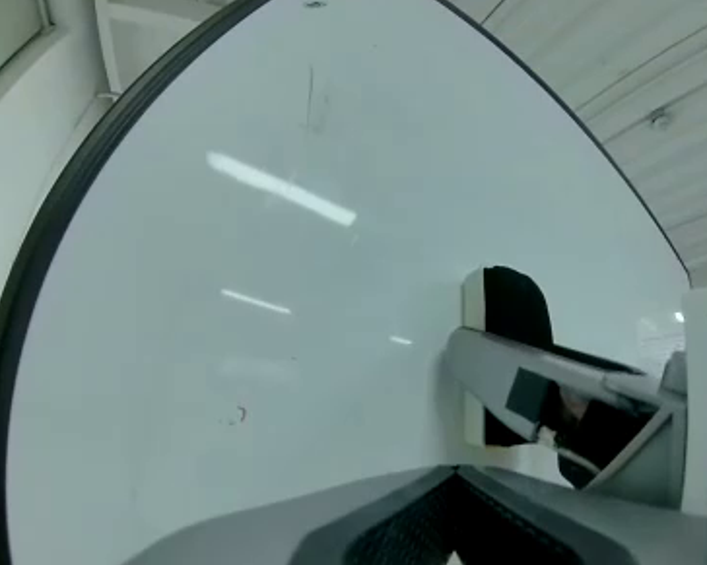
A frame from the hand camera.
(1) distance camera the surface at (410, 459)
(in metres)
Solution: 0.141m
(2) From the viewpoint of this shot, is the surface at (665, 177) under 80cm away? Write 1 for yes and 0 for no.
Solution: 0
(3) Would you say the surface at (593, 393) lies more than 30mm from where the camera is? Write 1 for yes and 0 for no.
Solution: 1
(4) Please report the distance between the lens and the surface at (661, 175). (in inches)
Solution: 51.1in
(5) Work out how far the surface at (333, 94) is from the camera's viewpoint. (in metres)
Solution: 0.203m
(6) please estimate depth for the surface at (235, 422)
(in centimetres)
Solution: 12.5cm
